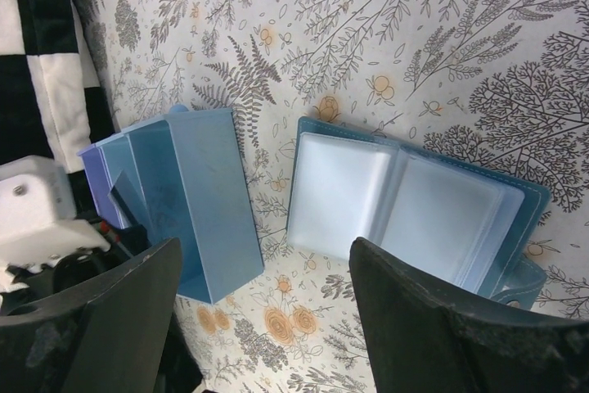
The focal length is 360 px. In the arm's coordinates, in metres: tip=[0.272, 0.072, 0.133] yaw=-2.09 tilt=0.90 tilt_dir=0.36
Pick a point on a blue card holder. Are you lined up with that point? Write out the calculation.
Blue card holder: at (514, 278)
Where the gripper would land, going straight down: (393, 183)
Offset right in the image ≈ 0.074 m
Offset up in the image ≈ -0.044 m
Image right, in the arm's axes = (cos(yaw), sin(yaw)) = (cos(-2.09), sin(-2.09)) = (-0.496, -0.868)
Image up, in the arm's axes = (-sin(yaw), cos(yaw)) = (0.868, -0.496)
Move = offset right × image right + offset up × image up = 0.074 × (-0.496, -0.868) + (-0.044) × (0.868, -0.496) = (-0.075, -0.042) m
Goal = tip + move = (0.272, 0.072) + (-0.075, -0.042) = (0.197, 0.030) m
Distance to move = √((-0.075)² + (-0.042)²) = 0.086 m
Lined up (within 0.02 m)? 0.086 ≥ 0.02, so no
